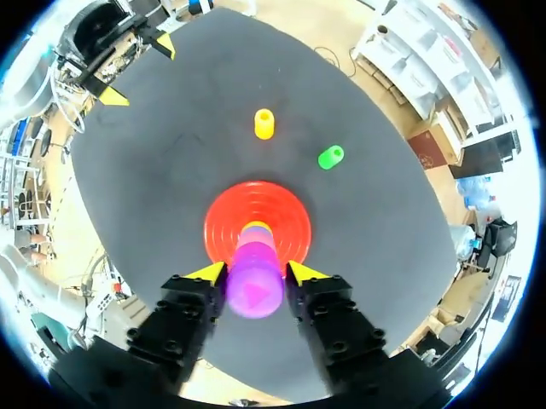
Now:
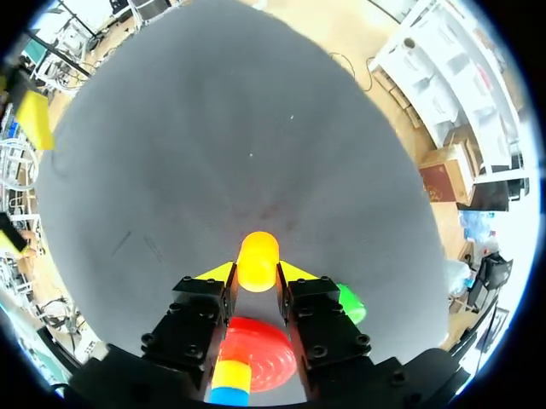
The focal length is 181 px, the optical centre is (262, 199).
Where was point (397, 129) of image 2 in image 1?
[382, 106]
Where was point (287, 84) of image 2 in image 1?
[277, 56]
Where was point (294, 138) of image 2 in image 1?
[283, 78]
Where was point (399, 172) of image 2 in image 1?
[351, 93]
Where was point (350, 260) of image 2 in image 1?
[328, 137]
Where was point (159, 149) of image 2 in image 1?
[207, 89]
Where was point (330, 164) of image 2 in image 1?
[304, 88]
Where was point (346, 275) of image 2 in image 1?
[329, 148]
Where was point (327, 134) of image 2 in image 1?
[300, 76]
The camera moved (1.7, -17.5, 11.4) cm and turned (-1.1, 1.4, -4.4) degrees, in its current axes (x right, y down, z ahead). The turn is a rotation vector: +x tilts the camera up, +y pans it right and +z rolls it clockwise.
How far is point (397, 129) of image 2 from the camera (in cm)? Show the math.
Same point in image 1: (382, 106)
Lens distortion: too large to triangulate
Depth ≈ 92.6 cm
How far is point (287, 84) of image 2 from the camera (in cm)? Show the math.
Same point in image 1: (277, 56)
Lens distortion: too large to triangulate
Depth ≈ 17.6 cm
